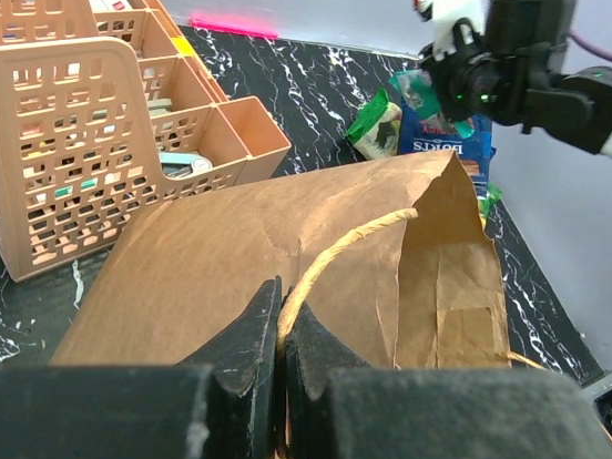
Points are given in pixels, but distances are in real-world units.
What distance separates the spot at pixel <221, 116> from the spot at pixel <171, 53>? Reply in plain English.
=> It comes to 4.4 inches.
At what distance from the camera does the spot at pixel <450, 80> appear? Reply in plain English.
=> It's 19.9 inches away.
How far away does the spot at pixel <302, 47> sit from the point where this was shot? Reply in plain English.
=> Close to 31.5 inches.
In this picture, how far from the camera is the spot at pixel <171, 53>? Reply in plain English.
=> Roughly 20.9 inches from the viewpoint.
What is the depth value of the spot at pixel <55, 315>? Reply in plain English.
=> Around 15.7 inches.
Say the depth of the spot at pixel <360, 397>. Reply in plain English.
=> I'd say 1.2 inches.
